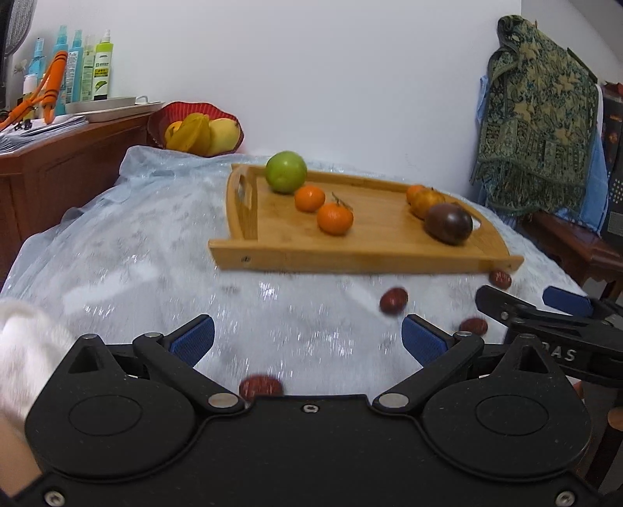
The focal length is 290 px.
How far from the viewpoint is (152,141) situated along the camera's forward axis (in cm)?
50.6

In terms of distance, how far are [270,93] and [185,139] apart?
0.299 m

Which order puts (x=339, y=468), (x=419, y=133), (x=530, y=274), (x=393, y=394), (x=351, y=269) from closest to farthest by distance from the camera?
(x=339, y=468), (x=393, y=394), (x=351, y=269), (x=530, y=274), (x=419, y=133)

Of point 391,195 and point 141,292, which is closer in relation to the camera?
point 141,292

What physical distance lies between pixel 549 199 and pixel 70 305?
3.806 feet

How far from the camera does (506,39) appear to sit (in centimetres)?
57.9

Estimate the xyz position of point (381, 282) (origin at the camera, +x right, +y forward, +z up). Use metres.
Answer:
(0.067, 0.269, -0.035)

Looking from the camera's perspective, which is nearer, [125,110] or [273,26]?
[125,110]

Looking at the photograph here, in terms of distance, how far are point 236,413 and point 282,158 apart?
0.357 metres

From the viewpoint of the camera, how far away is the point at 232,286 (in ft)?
0.765

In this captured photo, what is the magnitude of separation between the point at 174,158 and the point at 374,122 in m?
0.543

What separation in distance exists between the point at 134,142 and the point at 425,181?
2.616ft

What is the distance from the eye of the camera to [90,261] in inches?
9.00

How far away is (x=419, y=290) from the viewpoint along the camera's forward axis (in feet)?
0.879

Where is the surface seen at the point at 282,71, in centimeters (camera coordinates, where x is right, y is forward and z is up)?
(-7.2, 65.5, 45.0)

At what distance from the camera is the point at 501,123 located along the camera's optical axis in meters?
0.689

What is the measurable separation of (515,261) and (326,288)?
0.264 metres

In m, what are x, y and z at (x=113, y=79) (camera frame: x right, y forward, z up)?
(-0.559, 0.586, 0.473)

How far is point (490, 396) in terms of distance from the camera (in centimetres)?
5.3

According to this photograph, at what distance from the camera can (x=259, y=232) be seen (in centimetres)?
29.6

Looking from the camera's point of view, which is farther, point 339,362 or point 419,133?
point 419,133

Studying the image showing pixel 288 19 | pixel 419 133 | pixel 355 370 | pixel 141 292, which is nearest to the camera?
pixel 355 370

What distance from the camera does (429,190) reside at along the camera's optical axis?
0.395m
